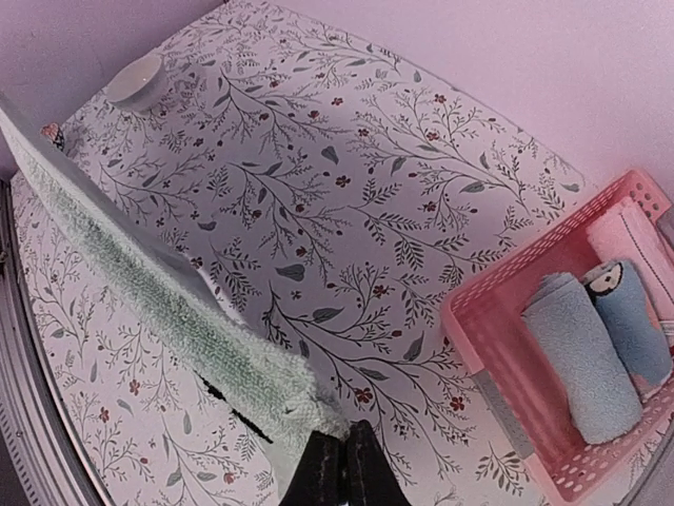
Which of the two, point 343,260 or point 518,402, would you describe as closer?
point 518,402

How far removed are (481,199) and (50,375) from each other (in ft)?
2.036

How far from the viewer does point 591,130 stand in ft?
1.090

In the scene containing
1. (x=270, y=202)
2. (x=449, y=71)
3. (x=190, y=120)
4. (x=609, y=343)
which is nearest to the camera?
(x=609, y=343)

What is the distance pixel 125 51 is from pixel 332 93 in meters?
0.569

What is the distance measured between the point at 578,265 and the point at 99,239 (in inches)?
16.31

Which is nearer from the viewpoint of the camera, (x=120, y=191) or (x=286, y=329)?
(x=286, y=329)

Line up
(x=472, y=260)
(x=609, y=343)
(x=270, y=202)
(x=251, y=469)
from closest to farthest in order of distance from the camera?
1. (x=609, y=343)
2. (x=251, y=469)
3. (x=472, y=260)
4. (x=270, y=202)

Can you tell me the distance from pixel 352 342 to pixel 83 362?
35.2cm

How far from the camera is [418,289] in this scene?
359 mm

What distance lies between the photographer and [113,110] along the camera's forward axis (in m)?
0.575

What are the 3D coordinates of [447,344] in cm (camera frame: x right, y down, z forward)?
(10.6, 9.1, 33.2)

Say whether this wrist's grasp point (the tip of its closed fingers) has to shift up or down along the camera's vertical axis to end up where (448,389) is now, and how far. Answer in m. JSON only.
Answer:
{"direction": "down", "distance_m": 0.080}

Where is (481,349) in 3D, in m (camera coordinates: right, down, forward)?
(0.139, 0.096, 0.321)

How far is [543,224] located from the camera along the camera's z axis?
0.367 m

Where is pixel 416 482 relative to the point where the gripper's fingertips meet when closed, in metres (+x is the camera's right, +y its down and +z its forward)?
(0.071, 0.164, 0.189)

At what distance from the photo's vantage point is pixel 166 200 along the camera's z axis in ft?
1.482

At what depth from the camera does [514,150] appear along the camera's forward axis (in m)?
0.412

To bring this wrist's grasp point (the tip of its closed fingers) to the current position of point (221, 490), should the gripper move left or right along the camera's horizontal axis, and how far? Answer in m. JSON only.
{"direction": "left", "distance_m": 0.121}

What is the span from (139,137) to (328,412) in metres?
0.594

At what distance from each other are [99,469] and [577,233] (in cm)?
62.8

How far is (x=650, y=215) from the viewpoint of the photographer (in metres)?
0.290

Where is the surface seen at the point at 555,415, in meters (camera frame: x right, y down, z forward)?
(0.212, 0.162, 0.282)

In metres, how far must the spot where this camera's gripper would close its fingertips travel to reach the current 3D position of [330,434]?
0.011

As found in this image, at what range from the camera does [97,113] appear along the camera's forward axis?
22.98 inches

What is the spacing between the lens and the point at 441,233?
0.380m

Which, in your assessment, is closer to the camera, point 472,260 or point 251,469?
point 251,469
